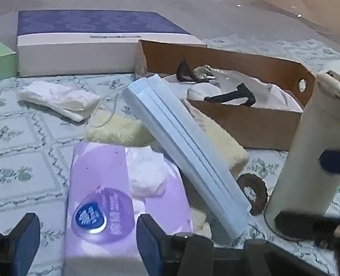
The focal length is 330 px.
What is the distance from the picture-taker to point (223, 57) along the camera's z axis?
1.973 feet

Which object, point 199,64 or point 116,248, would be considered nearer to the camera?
point 116,248

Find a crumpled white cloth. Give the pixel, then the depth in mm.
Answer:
(58,97), 444 mm

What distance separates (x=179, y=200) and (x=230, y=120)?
7.57 inches

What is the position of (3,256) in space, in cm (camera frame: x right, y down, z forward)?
(-4.9, 3.7, 8.7)

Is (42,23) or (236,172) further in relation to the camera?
(42,23)

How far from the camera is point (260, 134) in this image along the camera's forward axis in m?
0.450

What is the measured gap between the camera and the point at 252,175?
39.5 centimetres

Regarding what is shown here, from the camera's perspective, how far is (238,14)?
48.83 inches

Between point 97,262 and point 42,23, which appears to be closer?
point 97,262

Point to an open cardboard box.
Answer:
[245,88]

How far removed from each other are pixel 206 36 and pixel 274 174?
55.8 cm

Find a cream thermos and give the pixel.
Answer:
(322, 147)

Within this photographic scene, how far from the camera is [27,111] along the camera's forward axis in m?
0.438

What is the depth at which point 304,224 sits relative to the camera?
17.3 centimetres

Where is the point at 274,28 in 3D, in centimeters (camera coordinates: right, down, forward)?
(42.1, -41.1, 119.4)

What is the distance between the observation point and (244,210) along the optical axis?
1.076ft

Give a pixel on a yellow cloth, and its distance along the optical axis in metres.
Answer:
(215,141), 0.363 metres

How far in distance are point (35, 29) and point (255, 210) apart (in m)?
0.489

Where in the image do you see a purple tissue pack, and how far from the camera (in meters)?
[121,209], 0.227 meters

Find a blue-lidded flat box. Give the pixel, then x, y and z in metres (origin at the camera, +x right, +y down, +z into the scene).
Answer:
(103, 40), at (-0.112, -0.172, 0.558)

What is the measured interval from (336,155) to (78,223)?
0.189 m

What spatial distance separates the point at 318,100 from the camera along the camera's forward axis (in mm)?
275
